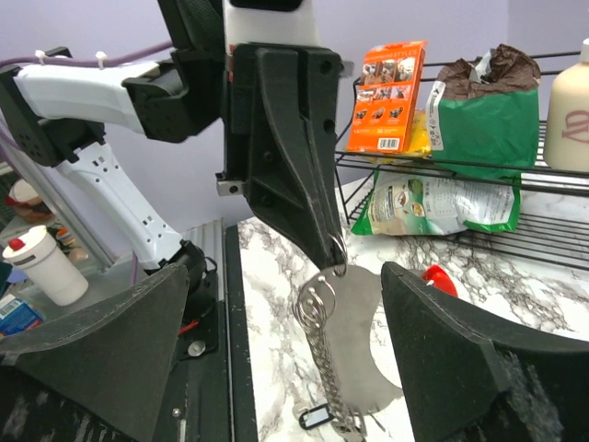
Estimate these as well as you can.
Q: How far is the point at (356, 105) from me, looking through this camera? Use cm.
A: 62.1
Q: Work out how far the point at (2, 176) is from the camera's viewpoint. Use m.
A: 2.176
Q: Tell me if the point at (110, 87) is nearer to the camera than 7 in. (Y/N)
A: N
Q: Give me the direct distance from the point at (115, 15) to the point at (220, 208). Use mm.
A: 440
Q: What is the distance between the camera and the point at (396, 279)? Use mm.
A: 126
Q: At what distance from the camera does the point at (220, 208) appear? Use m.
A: 0.888
